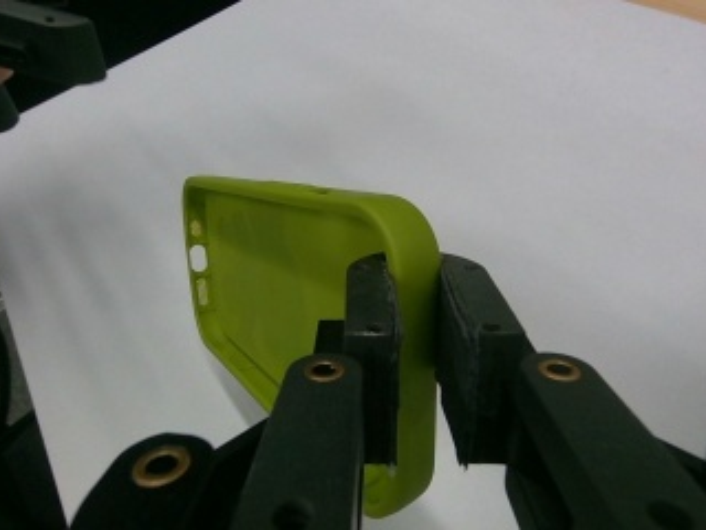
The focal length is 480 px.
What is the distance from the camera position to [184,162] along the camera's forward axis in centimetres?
37.1

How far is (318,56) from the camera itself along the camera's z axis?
423 mm

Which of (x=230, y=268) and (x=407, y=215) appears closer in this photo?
(x=407, y=215)

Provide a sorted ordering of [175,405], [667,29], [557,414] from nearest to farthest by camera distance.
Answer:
[557,414] → [175,405] → [667,29]

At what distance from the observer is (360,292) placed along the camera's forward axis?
82 millimetres

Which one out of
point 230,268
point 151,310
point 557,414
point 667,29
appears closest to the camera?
point 557,414

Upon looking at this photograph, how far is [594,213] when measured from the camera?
0.26 metres

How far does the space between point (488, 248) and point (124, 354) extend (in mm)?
213

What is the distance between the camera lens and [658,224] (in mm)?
249

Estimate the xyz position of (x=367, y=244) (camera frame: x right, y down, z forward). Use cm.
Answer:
(0.3, -0.4, 10.1)

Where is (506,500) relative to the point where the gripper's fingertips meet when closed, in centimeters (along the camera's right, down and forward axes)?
(4.9, 8.8, 7.7)

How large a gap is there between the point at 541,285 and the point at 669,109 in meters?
0.16

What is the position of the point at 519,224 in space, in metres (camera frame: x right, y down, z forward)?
(0.095, -0.023, 0.269)

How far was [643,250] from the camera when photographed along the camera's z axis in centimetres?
24.2

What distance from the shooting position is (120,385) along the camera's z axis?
0.864 ft

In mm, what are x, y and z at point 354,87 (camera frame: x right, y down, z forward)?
(1, -142, 383)

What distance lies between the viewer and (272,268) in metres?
0.16

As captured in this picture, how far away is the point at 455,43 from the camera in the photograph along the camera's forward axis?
0.39m

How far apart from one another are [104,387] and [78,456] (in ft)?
0.12

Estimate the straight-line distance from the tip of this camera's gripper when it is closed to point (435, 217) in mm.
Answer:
180

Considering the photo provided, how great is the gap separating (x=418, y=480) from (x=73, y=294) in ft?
0.95

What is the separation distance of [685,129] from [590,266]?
12.2 centimetres

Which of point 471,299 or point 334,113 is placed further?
point 334,113

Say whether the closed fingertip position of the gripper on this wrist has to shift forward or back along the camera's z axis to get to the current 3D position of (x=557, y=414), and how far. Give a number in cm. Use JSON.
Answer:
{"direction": "back", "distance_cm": 5.5}

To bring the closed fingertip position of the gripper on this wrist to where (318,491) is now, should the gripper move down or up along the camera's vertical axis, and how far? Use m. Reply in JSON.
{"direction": "down", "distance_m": 0.016}

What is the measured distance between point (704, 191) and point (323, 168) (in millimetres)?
229

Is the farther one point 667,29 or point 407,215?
point 667,29
